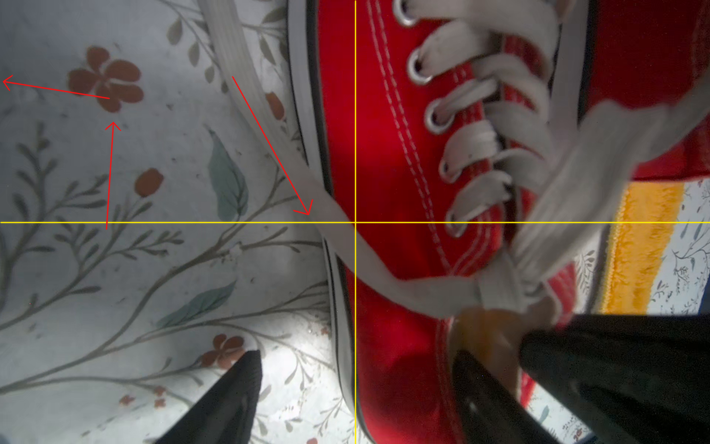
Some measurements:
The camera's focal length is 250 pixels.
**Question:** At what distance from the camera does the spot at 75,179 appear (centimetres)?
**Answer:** 7.5cm

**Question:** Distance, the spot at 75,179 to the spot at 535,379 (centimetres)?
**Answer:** 15.7cm

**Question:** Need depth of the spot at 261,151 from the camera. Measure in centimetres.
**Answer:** 9.5cm

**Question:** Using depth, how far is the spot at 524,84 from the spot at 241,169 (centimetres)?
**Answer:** 9.5cm

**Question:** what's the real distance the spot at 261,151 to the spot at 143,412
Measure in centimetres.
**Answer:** 10.3cm

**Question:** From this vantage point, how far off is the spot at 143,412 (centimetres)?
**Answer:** 9.4cm

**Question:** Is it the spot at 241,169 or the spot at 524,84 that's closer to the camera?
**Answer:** The spot at 524,84

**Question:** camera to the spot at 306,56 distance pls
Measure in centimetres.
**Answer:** 7.8cm

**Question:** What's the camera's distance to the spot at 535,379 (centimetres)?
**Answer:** 8.2cm

